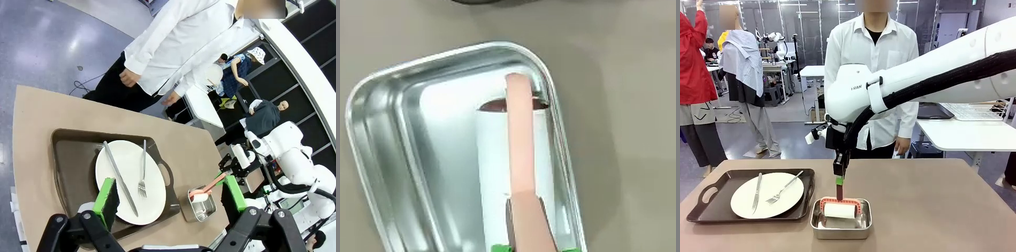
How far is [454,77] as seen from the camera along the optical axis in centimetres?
28.2

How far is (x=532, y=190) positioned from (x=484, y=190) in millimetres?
48

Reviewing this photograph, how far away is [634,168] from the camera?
275 mm

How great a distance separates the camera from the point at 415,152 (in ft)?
0.976

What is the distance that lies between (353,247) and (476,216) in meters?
0.120

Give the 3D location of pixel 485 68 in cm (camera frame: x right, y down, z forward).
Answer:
(-1.5, -3.8, 27.7)

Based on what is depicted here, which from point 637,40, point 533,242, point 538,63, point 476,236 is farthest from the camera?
point 476,236

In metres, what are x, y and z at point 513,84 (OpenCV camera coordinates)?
(0.002, -0.020, 0.201)

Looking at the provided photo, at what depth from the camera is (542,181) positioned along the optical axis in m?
0.213

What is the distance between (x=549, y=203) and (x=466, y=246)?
12.2 cm

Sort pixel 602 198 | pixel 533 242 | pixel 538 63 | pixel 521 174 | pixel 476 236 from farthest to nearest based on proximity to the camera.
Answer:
pixel 476 236, pixel 602 198, pixel 538 63, pixel 521 174, pixel 533 242

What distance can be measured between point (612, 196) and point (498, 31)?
13.7 centimetres

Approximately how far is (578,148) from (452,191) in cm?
9.8

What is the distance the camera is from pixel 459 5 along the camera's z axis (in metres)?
0.275

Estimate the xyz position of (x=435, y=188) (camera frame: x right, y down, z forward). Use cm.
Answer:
(-5.4, 4.5, 30.3)

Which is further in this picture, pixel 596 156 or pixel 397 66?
pixel 596 156

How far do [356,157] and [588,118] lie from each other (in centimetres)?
15.2

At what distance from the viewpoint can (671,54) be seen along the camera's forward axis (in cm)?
25.5

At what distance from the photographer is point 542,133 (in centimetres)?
21.6

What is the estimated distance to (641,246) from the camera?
0.285 meters

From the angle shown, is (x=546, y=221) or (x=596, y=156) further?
(x=596, y=156)

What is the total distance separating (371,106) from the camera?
26.1 centimetres

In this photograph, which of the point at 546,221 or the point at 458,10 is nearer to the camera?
the point at 546,221
